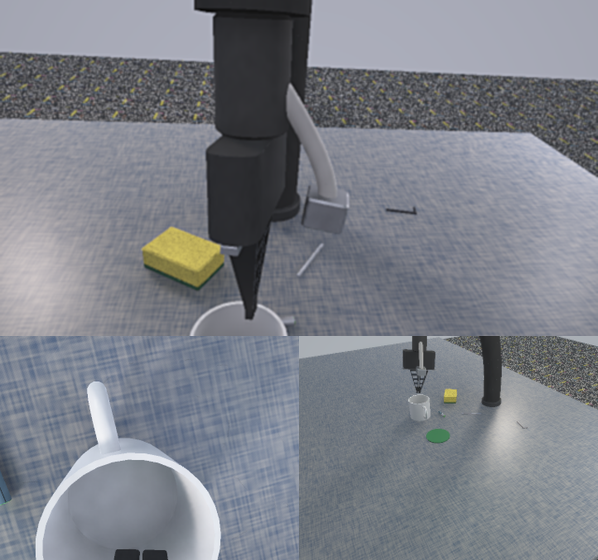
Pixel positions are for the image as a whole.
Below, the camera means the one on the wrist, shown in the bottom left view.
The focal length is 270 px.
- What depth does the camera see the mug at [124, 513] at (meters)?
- 0.201 meters
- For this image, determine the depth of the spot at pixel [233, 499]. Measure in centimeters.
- 21.6 centimeters
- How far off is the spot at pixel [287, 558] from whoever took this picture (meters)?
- 0.229 meters
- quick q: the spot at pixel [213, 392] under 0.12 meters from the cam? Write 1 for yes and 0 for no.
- 0
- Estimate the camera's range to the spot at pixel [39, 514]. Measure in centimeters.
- 19.6 centimeters
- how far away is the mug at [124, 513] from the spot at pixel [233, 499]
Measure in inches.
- 3.4 inches
